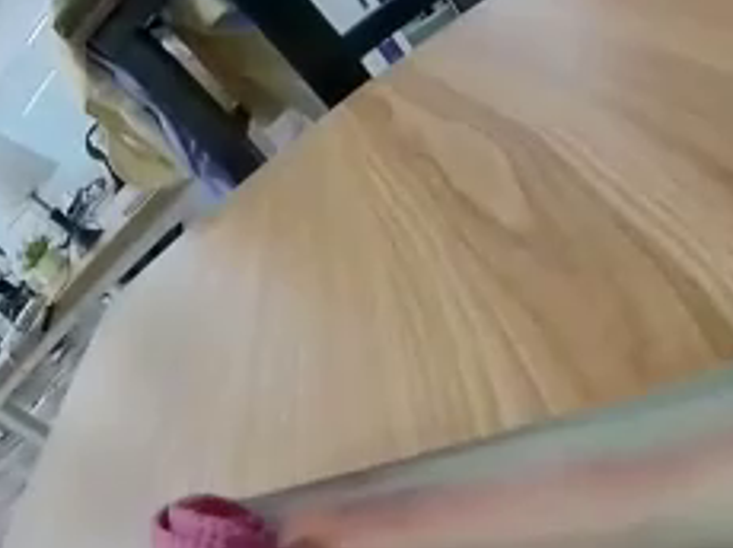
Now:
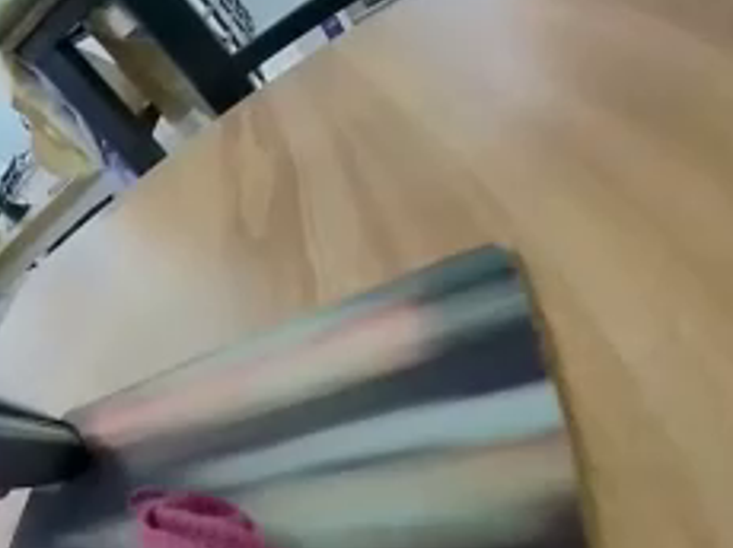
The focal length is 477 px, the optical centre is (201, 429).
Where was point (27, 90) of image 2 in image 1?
[102, 90]
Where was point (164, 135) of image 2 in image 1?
[260, 137]
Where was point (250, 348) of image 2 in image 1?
[617, 429]
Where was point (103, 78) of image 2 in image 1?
[188, 71]
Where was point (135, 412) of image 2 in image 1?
[364, 534]
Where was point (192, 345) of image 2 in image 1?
[459, 411]
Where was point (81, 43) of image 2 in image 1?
[160, 34]
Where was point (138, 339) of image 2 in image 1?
[323, 391]
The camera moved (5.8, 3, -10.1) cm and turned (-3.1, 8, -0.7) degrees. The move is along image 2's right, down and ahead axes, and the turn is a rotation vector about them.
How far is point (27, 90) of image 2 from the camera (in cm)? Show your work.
Match in image 1: (102, 90)
Lens distortion: too large to triangulate
Depth ~ 54.8 cm
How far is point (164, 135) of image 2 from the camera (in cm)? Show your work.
Match in image 1: (260, 137)
Lens distortion: too large to triangulate
Depth ~ 63.8 cm
